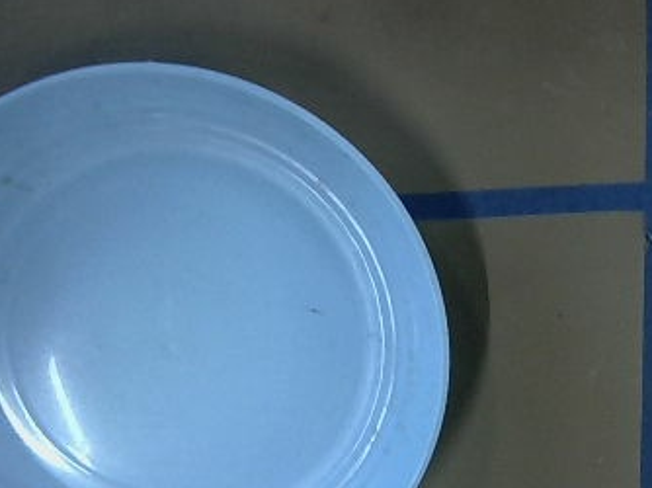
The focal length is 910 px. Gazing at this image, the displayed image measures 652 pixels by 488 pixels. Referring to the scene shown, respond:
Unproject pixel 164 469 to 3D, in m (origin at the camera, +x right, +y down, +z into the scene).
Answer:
(-0.060, 0.085, 0.339)

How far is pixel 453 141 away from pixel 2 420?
0.194 metres

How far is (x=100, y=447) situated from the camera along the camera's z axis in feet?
1.114

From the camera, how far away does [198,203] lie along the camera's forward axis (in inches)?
12.73

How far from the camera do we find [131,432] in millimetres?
338

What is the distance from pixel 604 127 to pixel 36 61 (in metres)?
0.198

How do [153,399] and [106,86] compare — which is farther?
[153,399]

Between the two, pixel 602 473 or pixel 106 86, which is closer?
pixel 106 86

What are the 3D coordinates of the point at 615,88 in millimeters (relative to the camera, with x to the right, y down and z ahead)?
(100, -53, 312)

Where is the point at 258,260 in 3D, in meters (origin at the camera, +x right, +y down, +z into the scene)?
(-0.024, 0.006, 0.325)

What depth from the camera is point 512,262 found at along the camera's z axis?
323 mm

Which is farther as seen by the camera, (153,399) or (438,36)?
(153,399)

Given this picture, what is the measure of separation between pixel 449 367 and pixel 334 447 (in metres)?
0.057

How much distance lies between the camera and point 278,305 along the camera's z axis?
0.327 metres

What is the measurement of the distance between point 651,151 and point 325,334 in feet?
0.432

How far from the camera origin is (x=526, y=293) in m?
0.325

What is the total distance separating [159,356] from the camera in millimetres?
333

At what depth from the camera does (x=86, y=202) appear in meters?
0.326

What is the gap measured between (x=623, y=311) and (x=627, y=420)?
0.138 feet

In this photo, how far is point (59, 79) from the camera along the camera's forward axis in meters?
0.298

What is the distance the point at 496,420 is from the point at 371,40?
5.69 inches
